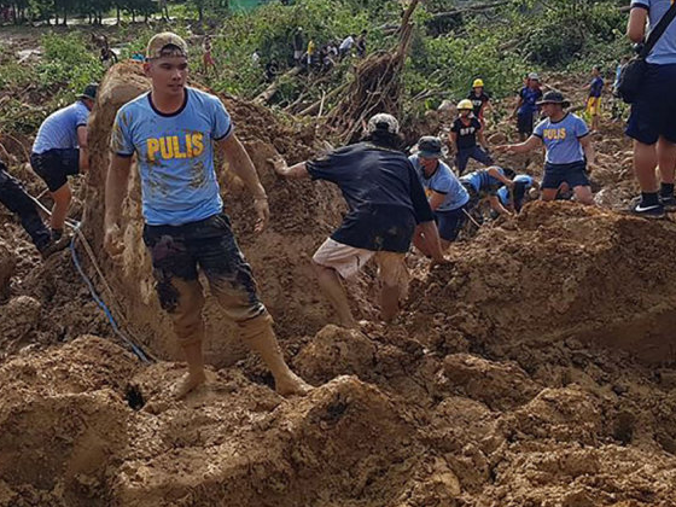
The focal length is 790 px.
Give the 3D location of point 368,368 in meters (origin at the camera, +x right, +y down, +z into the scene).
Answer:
(0.17, 0.64, 4.41)

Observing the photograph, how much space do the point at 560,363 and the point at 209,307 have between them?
7.20 feet

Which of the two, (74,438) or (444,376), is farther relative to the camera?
(444,376)

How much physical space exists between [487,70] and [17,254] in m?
16.3

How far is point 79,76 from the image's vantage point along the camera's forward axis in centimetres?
1967

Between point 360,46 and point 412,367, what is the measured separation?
18.4m

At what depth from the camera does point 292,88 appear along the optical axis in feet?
64.5

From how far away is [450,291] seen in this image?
16.5 feet

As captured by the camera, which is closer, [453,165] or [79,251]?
[79,251]

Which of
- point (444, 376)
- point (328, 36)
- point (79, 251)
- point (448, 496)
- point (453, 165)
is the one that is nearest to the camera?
point (448, 496)

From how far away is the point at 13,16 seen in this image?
43.4 meters

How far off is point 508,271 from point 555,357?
610 mm

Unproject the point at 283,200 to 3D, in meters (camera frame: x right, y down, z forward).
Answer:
(-0.41, -0.39, 5.86)

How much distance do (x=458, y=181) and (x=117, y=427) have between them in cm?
458

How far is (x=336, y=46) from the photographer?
22332 millimetres

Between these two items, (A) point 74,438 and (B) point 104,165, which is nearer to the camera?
(A) point 74,438

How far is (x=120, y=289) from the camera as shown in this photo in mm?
5829

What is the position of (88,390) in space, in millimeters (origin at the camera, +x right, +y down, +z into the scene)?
(-1283, 704, 4020)

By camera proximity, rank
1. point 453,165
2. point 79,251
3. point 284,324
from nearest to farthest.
point 284,324 → point 79,251 → point 453,165

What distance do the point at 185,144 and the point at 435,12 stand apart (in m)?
31.2

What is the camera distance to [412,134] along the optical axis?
16.8 m

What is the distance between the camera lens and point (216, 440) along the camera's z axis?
3.70 m

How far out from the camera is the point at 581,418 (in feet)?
13.0
